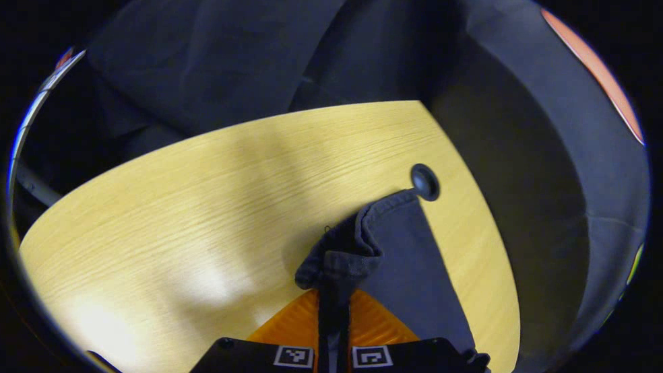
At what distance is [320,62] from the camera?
0.408m

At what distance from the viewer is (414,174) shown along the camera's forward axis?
0.281 m

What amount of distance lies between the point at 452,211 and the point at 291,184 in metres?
0.238

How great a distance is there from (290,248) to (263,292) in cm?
5.3

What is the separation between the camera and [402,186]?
266 mm

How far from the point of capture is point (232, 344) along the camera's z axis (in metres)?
0.061

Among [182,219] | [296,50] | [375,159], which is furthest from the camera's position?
[296,50]

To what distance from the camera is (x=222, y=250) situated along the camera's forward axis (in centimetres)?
16.9

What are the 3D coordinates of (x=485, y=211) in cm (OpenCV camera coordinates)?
(28.0, 4.5, 31.8)

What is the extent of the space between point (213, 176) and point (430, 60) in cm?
36.6

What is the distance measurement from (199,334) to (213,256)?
8.7 cm

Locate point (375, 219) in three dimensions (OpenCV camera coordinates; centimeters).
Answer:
(4.6, 3.9, 21.6)

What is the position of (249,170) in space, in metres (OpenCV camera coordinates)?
(-0.083, -0.020, 0.207)

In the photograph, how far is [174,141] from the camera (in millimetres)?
608

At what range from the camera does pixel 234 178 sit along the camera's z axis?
198 millimetres

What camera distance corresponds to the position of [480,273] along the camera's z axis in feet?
0.862

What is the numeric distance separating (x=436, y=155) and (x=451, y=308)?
0.876 ft

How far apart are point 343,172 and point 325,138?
0.054 m

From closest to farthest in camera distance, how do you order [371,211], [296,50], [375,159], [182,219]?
[182,219] < [371,211] < [375,159] < [296,50]

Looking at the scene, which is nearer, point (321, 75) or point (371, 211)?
point (371, 211)

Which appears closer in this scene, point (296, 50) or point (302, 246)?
point (302, 246)

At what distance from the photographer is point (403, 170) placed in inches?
10.99

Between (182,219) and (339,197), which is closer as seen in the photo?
(182,219)
